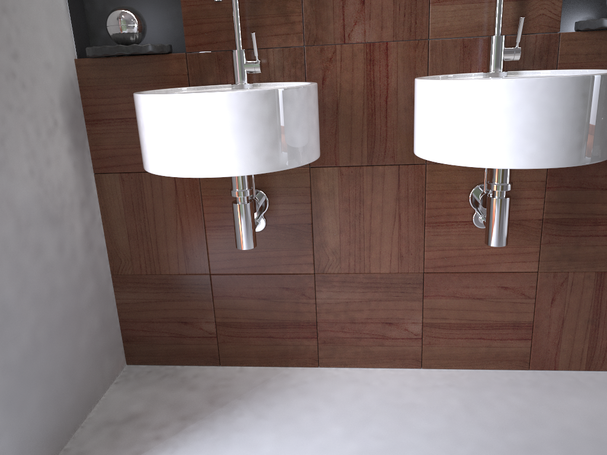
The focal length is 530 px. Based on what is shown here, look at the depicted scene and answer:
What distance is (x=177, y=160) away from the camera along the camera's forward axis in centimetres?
107

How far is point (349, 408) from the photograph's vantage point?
145 centimetres

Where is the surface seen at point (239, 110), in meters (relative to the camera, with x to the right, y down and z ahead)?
(-0.12, -0.23, 1.02)

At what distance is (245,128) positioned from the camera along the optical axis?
1.04 metres

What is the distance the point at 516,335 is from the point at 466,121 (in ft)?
2.64

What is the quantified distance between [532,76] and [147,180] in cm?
105

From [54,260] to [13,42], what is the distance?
1.70ft

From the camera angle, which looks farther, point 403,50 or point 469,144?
point 403,50

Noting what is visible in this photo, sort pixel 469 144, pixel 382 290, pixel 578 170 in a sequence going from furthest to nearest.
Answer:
pixel 382 290, pixel 578 170, pixel 469 144

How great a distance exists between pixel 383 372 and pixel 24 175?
112 centimetres

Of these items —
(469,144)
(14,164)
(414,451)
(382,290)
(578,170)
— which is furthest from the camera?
(382,290)

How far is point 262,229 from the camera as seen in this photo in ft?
4.97

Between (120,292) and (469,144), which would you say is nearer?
(469,144)

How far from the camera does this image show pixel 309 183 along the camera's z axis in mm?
1466

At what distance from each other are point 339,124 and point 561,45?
0.58m

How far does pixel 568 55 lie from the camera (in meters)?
1.30

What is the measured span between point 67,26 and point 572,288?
5.12ft

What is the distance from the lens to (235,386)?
5.15 ft

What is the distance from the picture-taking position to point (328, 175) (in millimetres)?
1456

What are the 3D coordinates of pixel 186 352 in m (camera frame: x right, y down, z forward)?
(-0.37, 0.40, 1.68)

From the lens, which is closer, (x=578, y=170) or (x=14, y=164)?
(x=14, y=164)

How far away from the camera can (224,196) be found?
59.1 inches

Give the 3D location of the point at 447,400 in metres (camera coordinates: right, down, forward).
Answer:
(0.40, 0.48, 1.46)
